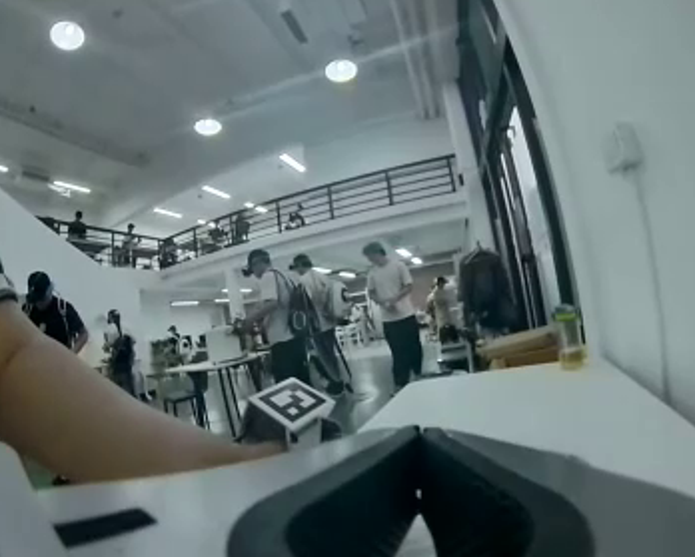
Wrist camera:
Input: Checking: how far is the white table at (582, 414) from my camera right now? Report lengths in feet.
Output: 1.4
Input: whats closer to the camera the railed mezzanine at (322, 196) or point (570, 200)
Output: point (570, 200)
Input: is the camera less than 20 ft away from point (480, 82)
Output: Yes.
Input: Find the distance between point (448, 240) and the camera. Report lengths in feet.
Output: 18.7
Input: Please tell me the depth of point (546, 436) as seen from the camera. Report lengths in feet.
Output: 1.3
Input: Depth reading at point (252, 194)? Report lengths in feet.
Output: 22.6
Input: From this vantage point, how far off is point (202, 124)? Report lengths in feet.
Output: 18.7
